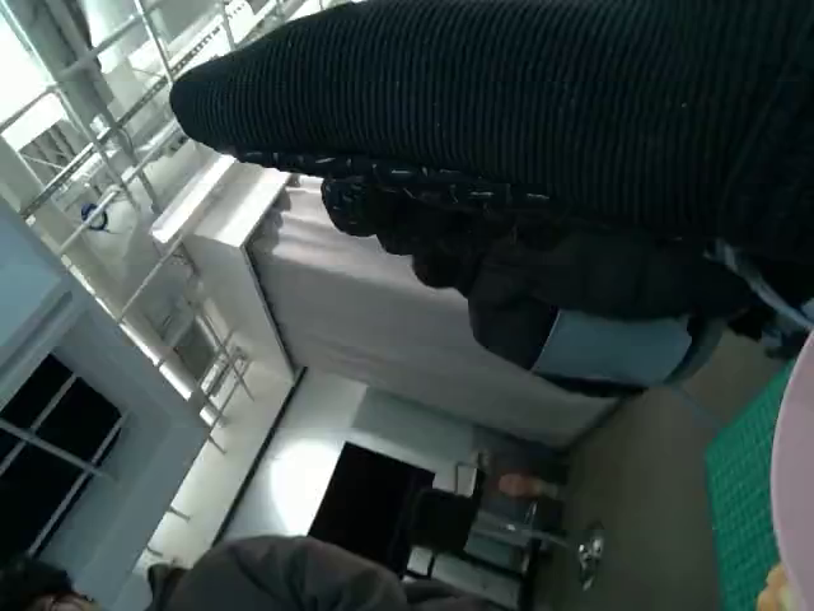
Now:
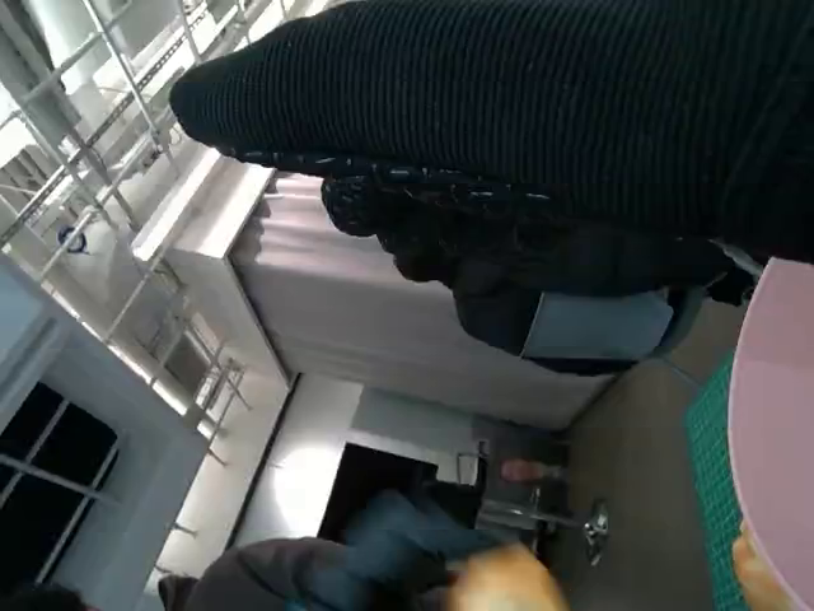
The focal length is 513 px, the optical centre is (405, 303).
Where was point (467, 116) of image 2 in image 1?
on the gripper
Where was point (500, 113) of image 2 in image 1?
on the gripper
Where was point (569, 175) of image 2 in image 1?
on the gripper
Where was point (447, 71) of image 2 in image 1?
on the gripper
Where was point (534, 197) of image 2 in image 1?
on the gripper
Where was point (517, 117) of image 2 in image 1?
on the gripper
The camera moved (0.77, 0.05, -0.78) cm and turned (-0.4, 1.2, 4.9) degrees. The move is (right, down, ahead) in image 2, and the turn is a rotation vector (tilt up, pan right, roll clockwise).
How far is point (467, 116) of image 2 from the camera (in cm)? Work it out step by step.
In image 1: it moves with the camera, so can't triangulate
Depth by eye ≈ 5.8 cm
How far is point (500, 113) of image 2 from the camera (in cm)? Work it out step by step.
In image 1: it moves with the camera, so can't triangulate
Depth by eye ≈ 5.7 cm
